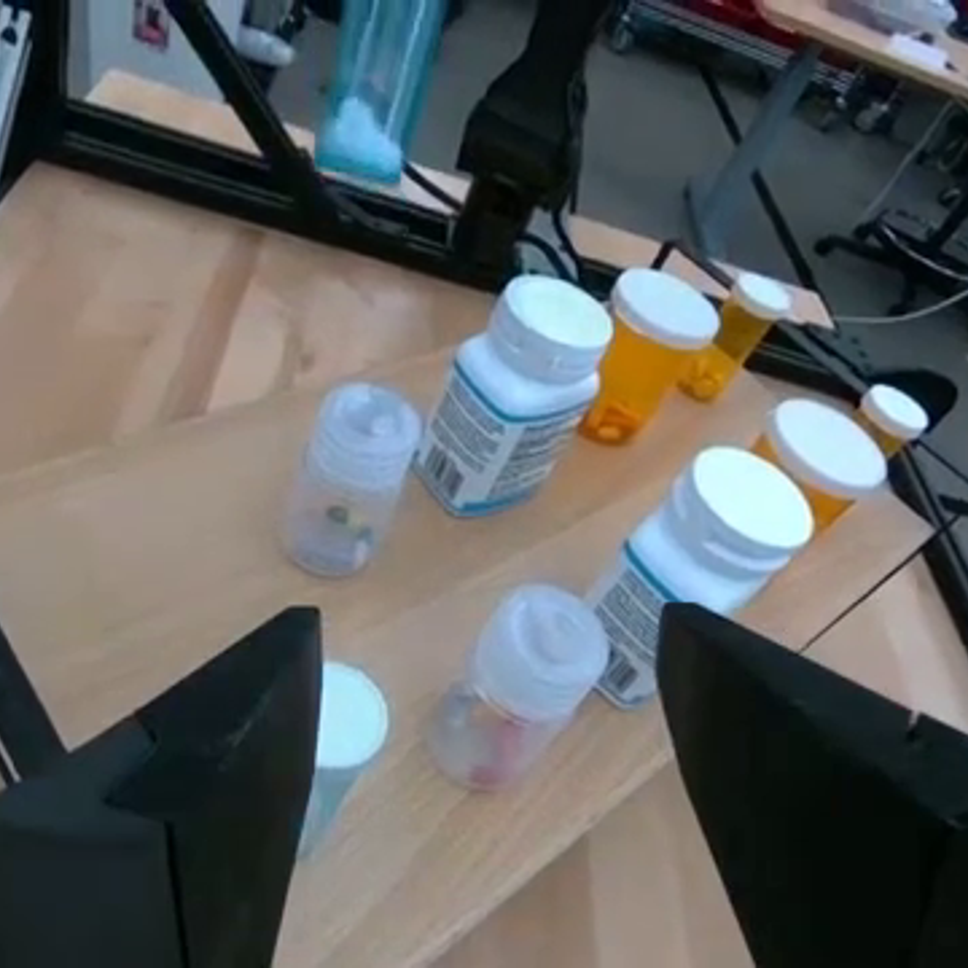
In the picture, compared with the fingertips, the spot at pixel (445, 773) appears lower.
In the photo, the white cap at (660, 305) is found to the right of the gripper.
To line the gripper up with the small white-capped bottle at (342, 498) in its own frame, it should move 3 cm left and 4 cm down.
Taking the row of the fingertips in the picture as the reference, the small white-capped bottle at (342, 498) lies above it.
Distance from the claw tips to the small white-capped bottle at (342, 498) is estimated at 15 cm.
